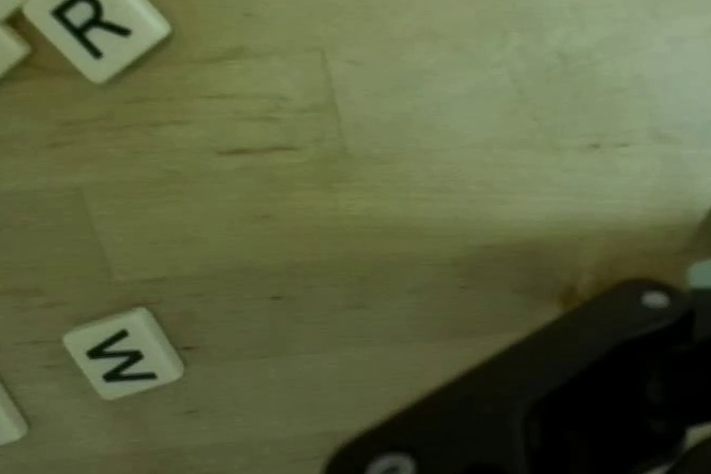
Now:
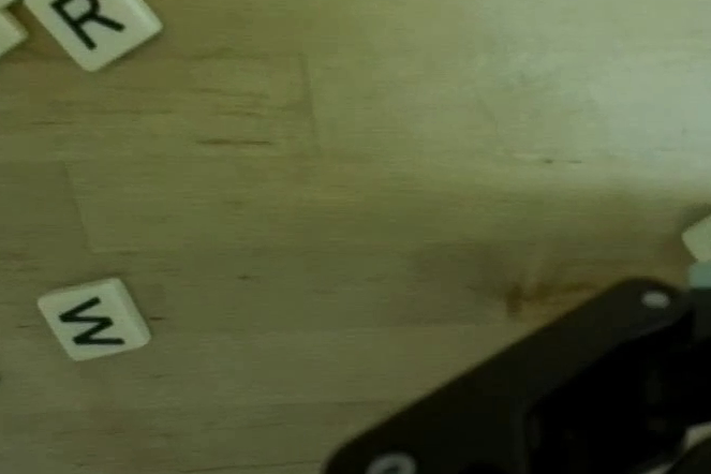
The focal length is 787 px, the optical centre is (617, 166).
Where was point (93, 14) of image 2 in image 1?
[97, 20]
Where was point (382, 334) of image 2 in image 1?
[429, 348]
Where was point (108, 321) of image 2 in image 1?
[138, 354]
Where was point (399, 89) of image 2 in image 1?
[429, 79]
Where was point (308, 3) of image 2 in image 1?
out of view
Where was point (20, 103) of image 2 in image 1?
[29, 125]
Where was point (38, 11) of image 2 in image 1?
[38, 21]
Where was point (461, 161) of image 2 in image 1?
[501, 153]
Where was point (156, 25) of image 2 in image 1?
[164, 27]
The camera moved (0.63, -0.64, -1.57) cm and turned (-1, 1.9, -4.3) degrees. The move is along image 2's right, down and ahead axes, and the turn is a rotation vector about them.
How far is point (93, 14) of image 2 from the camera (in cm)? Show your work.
Match in image 1: (97, 20)
Lens distortion: small
Without the rotation = (97, 20) rotated by (1, -1.9, 4.3) degrees = (70, -38)
Shift in y = -38 - 14 = -52 px
Pixels from centre = -38 - 166 = -204 px
Depth = (focal length * move down - pixels from centre * move ahead) / shift = (787 * (-0.64) - (-204) * (-1.57)) / (-52) = (-503.68 - 320.28) / (-52) = -823.96 / (-52) = 15.8 cm
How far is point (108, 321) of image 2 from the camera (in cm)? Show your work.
Match in image 1: (138, 354)
Lens distortion: small
Without the rotation = (138, 354) rotated by (1, -1.9, 4.3) degrees = (91, 305)
Shift in x = 91 - 108 = -17 px
Pixels from centre = 91 - 617 = -526 px
Depth = (focal length * move right - pixels from centre * move ahead) / shift = (787 * 0.63 - (-526) * (-1.57)) / (-17) = (495.81 - 825.82) / (-17) = -330.01 / (-17) = 19.4 cm
